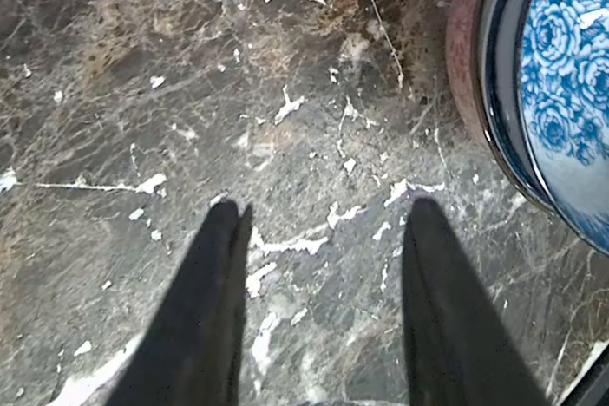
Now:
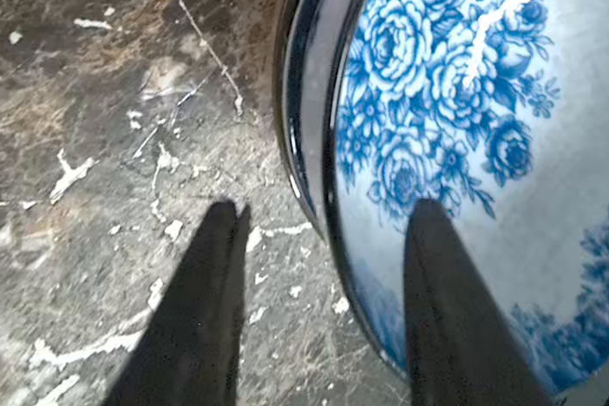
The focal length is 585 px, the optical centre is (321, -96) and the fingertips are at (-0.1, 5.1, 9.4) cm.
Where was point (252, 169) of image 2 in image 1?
[406, 132]
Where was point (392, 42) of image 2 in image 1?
[551, 34]
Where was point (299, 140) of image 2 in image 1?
[488, 84]
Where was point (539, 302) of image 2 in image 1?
out of view
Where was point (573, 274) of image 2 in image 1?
out of view
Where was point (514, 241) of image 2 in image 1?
out of view
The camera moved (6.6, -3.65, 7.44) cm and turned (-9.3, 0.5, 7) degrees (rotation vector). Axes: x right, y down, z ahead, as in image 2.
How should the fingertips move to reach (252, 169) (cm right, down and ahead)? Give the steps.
In image 1: (406, 132)
Lens distortion: small
Corrected for the turn = (406, 132) rotated by (9.3, -0.5, -7) degrees = (417, 17)
Parallax in x = 417 − 252 = 165 px
Pixels from centre = 417 − 321 = 96 px
Depth = (focal length × move right − pixels from centre × move ahead) ÷ parallax = (585 × 6.6 − 96 × 7.44) ÷ 165 = (3861 − 714.24) ÷ 165 = 3146.76 ÷ 165 = 19.1 cm
Right of the camera ≈ -2.3 cm
Down from the camera ≈ 8.1 cm
Offset = (right, down, depth) − fingertips = (-2.3, 8.1, 19.1) − (-0.1, 5.1, 9.4) = (-2.2, 3.0, 9.7) cm
Would closing now pinch that exact spot? no
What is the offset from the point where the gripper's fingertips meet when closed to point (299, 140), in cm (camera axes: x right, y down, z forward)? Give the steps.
In image 1: (488, 84)
Lens distortion: small
Corrected for the turn = (488, 84) rotated by (9.3, -0.5, -7) degrees = (491, -36)
Parallax in x = 491 − 299 = 192 px
Pixels from centre = 491 − 321 = 170 px
Depth = (focal length × move right − pixels from centre × move ahead) ÷ parallax = (585 × 6.6 − 170 × 7.44) ÷ 192 = (3861 − 1264.8) ÷ 192 = 2596.2 ÷ 192 = 13.5 cm
Right of the camera ≈ -0.5 cm
Down from the camera ≈ 5.1 cm
Offset = (right, down, depth) − fingertips = (-0.5, 5.1, 13.5) − (-0.1, 5.1, 9.4) = (-0.4, 0.0, 4.1) cm
Would closing now pinch that exact spot? no
